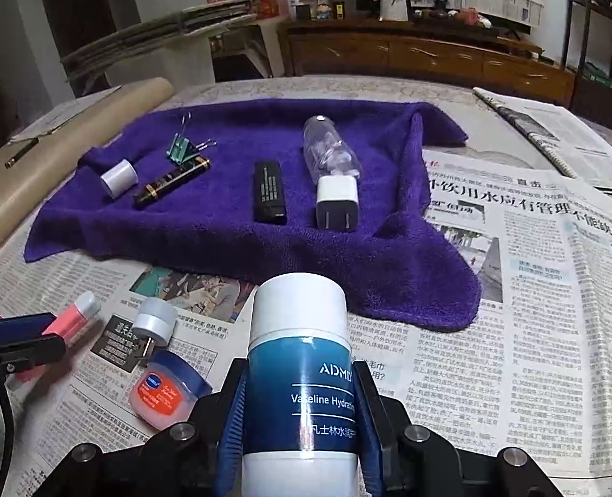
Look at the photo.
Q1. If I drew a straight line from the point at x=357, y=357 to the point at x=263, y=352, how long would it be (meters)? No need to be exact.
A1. 0.08

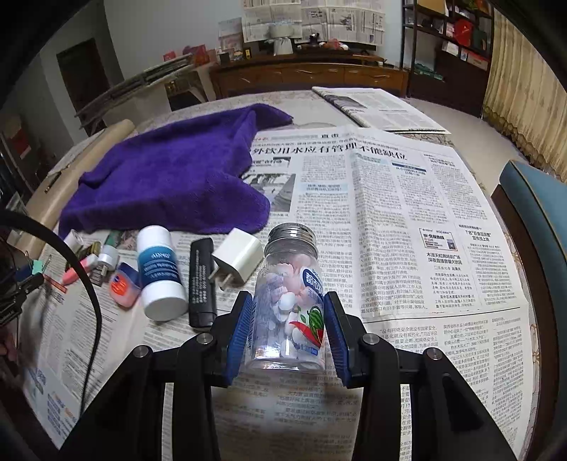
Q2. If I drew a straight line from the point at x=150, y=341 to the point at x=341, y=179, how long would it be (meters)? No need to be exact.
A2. 0.24

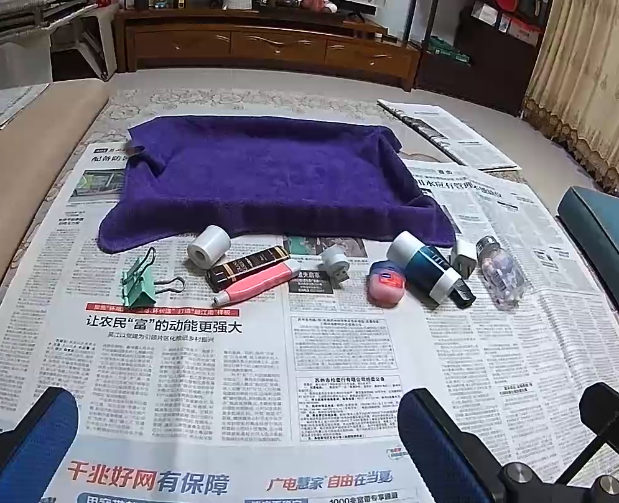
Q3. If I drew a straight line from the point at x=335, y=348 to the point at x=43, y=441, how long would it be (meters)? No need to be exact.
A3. 0.26

